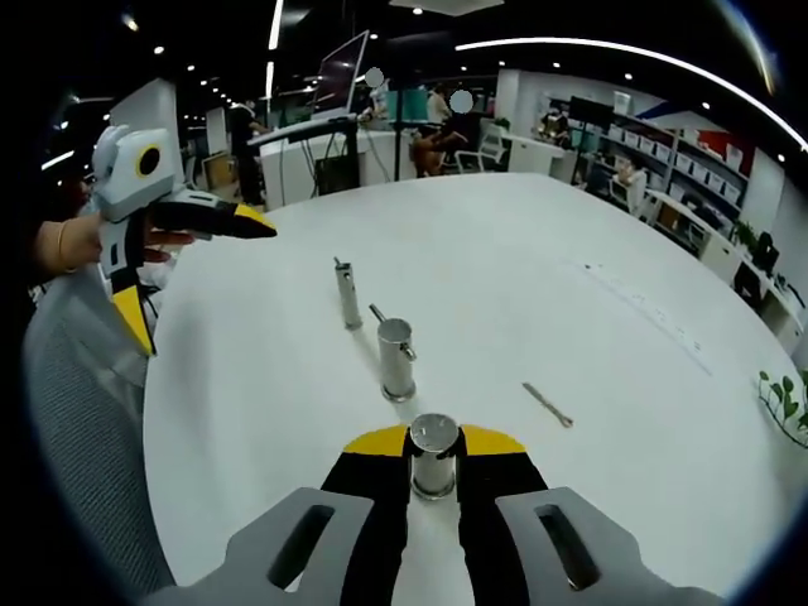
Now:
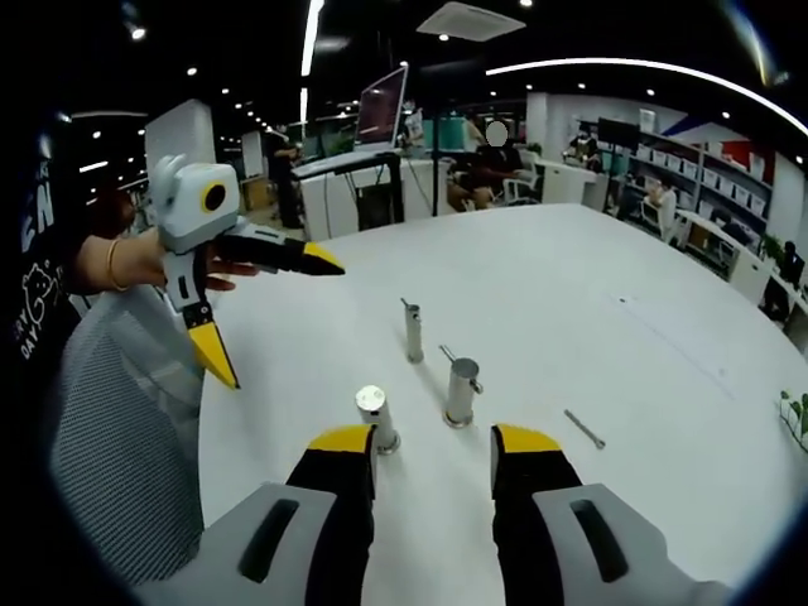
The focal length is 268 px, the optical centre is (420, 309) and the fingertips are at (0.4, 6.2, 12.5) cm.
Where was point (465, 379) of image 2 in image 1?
[394, 343]
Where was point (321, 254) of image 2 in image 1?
[251, 214]
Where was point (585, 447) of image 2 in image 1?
[549, 426]
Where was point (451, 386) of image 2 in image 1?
[384, 354]
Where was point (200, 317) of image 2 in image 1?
[126, 283]
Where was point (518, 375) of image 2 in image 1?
[468, 343]
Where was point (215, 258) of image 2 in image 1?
[153, 228]
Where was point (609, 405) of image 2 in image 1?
[574, 378]
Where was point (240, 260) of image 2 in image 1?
[176, 228]
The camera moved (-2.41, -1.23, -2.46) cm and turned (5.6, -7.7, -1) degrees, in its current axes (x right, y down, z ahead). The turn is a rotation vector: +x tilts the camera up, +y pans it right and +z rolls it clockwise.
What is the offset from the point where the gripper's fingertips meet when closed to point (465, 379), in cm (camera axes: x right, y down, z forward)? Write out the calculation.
In image 1: (394, 343)
Lens distortion: small
Without the rotation = (394, 343) rotated by (-5.6, 7.7, 1) degrees = (429, 370)
Parallax in x = 429 − 465 = -36 px
Pixels from centre = 429 − 420 = 9 px
Depth = (focal length × move right − pixels from centre × move ahead) ÷ parallax = (268 × (-2.41) − 9 × (-2.46)) ÷ (-36) = (-645.88 − (-22.14)) ÷ (-36) = -623.74 ÷ (-36) = 17.3 cm
Right of the camera ≈ 3.0 cm
Down from the camera ≈ 4.7 cm
Offset = (right, down, depth) − fingertips = (3.0, 4.7, 17.3) − (0.4, 6.2, 12.5) = (2.6, -1.5, 4.8) cm
Between the fingers? no
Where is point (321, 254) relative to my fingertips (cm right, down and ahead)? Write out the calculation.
In image 1: (251, 214)
Lens distortion: too large to triangulate
Depth by eye ≈ 24.9 cm
Right of the camera ≈ -9.8 cm
Down from the camera ≈ -5.4 cm
Offset = (right, down, depth) − fingertips = (-9.8, -5.4, 24.9) − (0.4, 6.2, 12.5) = (-10.2, -11.6, 12.4) cm
Between the fingers? no
